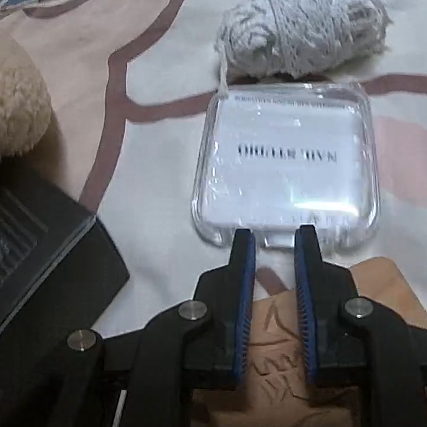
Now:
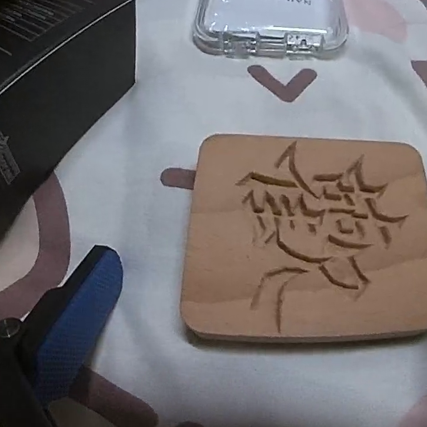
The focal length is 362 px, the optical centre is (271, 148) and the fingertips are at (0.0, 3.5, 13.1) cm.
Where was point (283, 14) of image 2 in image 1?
[301, 183]
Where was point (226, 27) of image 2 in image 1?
[229, 215]
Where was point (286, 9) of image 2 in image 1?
[304, 174]
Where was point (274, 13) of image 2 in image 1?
[289, 183]
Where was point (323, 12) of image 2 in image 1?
[351, 173]
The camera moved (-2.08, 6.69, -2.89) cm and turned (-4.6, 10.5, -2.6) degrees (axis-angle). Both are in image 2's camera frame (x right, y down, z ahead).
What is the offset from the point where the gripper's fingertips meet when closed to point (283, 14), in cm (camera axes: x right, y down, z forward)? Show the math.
In image 1: (301, 183)
Lens distortion: small
With the camera's turn undone = (301, 183) rotated by (4.6, -10.5, 2.6) degrees = (234, 154)
Shift in y = 154 - 14 = 140 px
Pixels from centre = 154 - 148 = 6 px
Depth = (focal length * move down - pixels from centre * move ahead) / shift = (362 * 6.69 - 6 * (-2.89)) / 140 = (2421.78 - (-17.34)) / 140 = 2439.12 / 140 = 17.4 cm
Right of the camera ≈ 0.6 cm
Down from the camera ≈ -6.8 cm
Offset = (right, down, depth) - fingertips = (0.6, -6.8, 17.4) - (0.0, 3.5, 13.1) = (0.6, -10.3, 4.3) cm
Would closing now pinch that exact spot? no
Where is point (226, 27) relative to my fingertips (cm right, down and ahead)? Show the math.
In image 1: (229, 215)
Lens distortion: small
With the camera's turn undone = (229, 215) rotated by (4.6, -10.5, 2.6) degrees = (158, 184)
Shift in y = 184 - 27 = 157 px
Pixels from centre = 184 - 148 = 36 px
Depth = (focal length * move down - pixels from centre * move ahead) / shift = (362 * 6.69 - 36 * (-2.89)) / 157 = (2421.78 - (-104.04)) / 157 = 2525.82 / 157 = 16.1 cm
Right of the camera ≈ -2.1 cm
Down from the camera ≈ -5.6 cm
Offset = (right, down, depth) - fingertips = (-2.1, -5.6, 16.1) - (0.0, 3.5, 13.1) = (-2.1, -9.1, 3.0) cm
Would closing now pinch that exact spot? no
